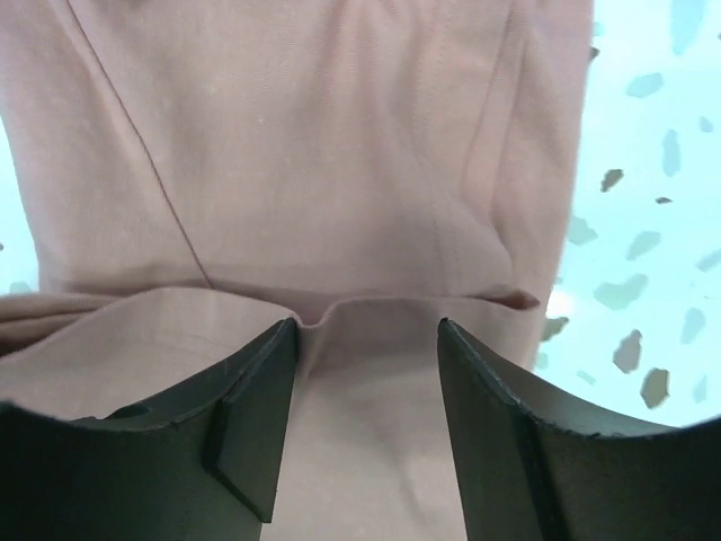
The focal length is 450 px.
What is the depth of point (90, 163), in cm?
16.3
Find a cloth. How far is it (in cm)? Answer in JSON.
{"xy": [352, 168], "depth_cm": 16.5}
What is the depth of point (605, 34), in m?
0.161
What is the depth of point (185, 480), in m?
0.062
